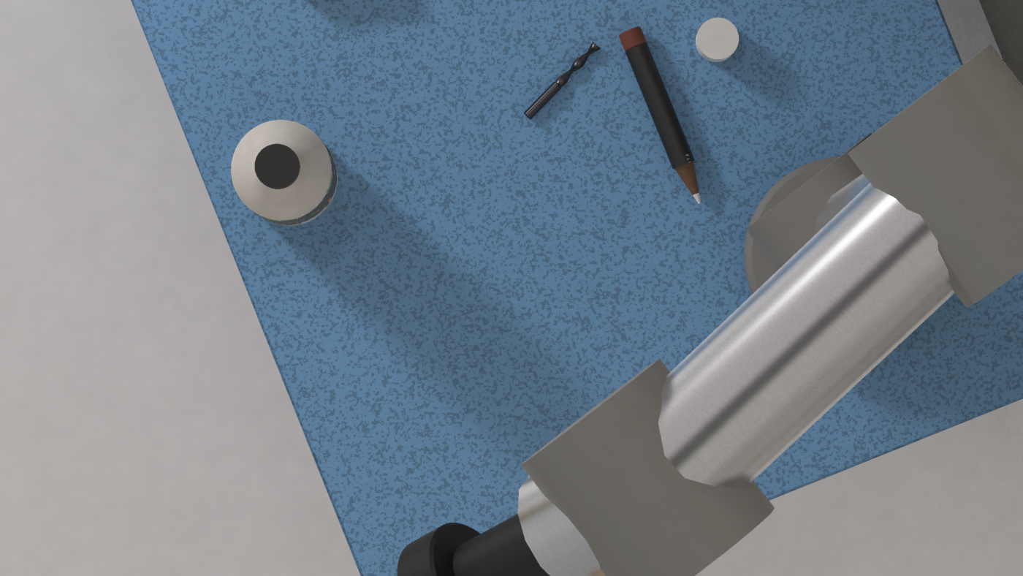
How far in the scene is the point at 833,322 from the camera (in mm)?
2573

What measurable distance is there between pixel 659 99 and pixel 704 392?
0.532m

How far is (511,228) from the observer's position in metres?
3.114

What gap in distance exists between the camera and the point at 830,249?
2578mm

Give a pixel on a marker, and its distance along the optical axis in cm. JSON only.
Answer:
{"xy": [660, 107], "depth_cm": 309.9}

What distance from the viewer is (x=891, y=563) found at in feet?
13.073

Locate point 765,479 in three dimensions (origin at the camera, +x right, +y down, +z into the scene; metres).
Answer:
(0.179, 0.135, 3.110)

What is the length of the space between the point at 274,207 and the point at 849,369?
54.5 cm

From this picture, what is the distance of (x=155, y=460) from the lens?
3.988 m

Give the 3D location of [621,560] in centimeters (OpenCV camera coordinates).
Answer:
(6.5, 16.2, 262.6)

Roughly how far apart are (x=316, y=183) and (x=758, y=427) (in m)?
0.501

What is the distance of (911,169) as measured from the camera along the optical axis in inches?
99.86

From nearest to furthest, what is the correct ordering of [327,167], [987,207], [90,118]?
[987,207]
[327,167]
[90,118]

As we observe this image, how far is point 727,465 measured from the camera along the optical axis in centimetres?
261.1

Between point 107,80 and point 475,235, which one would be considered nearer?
point 475,235

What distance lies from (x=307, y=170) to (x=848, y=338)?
0.533 m

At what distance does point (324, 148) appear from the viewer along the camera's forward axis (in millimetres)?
2999

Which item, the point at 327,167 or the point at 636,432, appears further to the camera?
the point at 327,167
